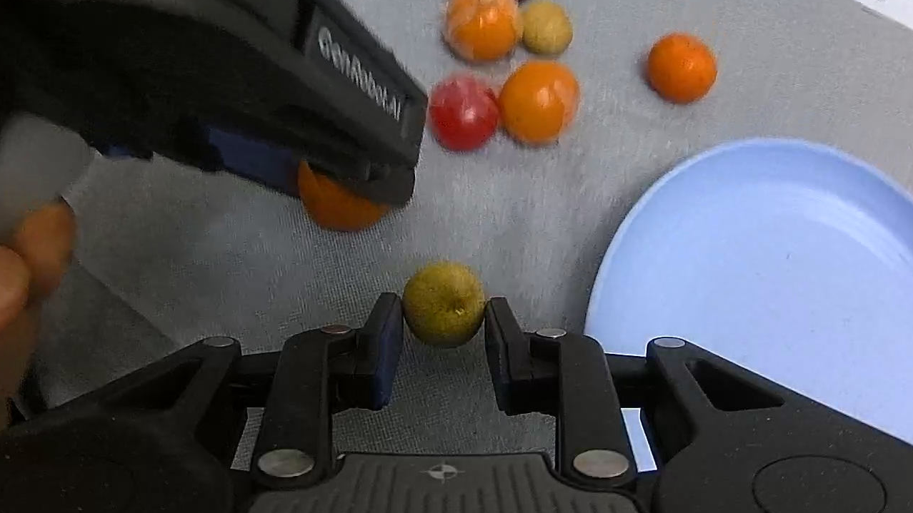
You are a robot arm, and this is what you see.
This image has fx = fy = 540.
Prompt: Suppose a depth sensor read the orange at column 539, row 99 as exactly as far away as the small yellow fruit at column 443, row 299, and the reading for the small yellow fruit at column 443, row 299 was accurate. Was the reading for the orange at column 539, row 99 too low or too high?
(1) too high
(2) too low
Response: (2)

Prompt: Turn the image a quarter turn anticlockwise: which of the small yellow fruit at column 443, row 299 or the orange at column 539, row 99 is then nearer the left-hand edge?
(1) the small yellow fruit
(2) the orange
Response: (2)

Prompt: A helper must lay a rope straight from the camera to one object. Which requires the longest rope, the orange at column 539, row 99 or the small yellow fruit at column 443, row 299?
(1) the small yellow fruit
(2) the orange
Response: (2)

